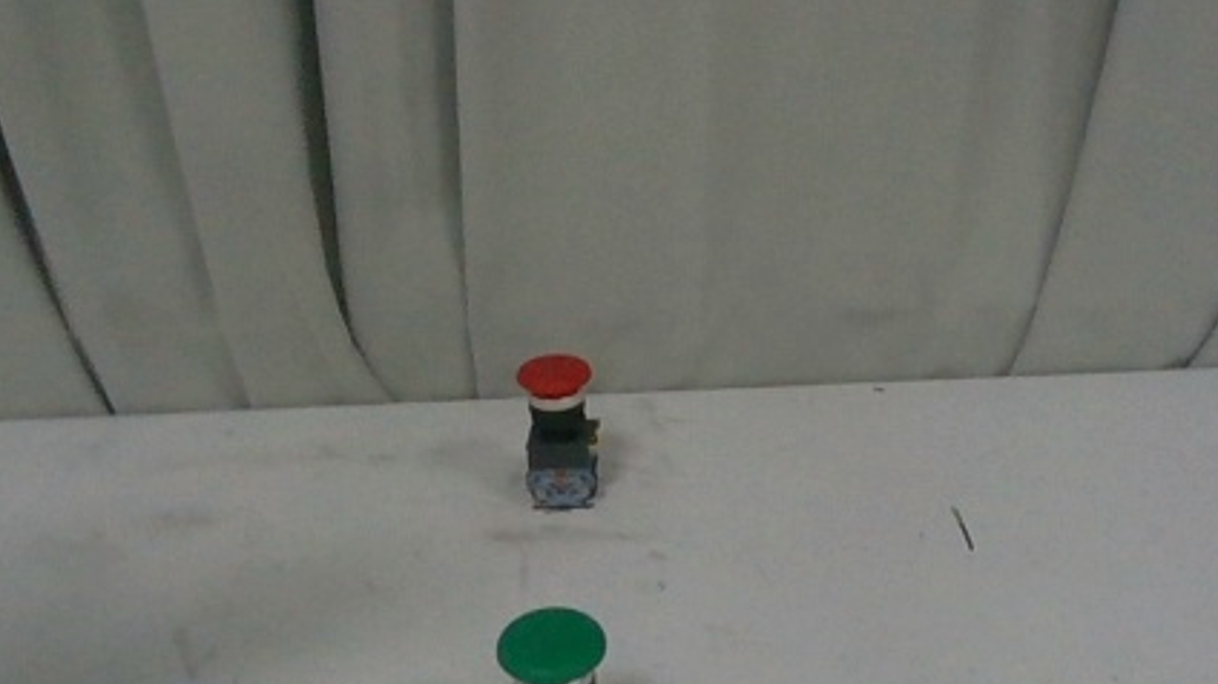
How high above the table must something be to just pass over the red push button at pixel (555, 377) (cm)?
roughly 7.7 centimeters

